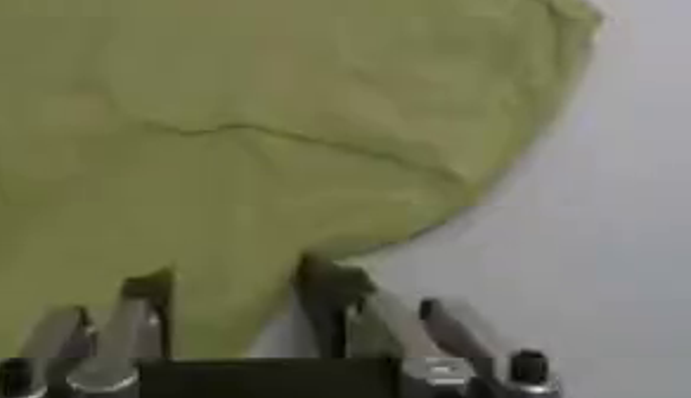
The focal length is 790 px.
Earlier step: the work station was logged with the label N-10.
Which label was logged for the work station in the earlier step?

N-10

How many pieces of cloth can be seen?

Just one

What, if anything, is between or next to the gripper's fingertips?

The gripper's fingertips are at a yellow-green piece of fabric, though it isn't clear whether they are gripping it.

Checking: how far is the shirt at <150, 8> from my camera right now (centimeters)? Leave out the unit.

33.2

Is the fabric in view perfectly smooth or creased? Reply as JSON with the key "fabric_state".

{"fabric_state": "creased"}

